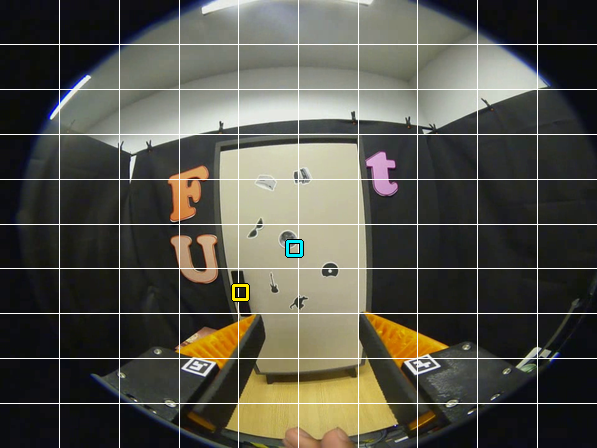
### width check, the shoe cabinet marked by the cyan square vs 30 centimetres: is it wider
Yep

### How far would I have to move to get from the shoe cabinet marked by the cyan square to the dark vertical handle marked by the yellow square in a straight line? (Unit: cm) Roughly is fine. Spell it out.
Twenty-one centimetres

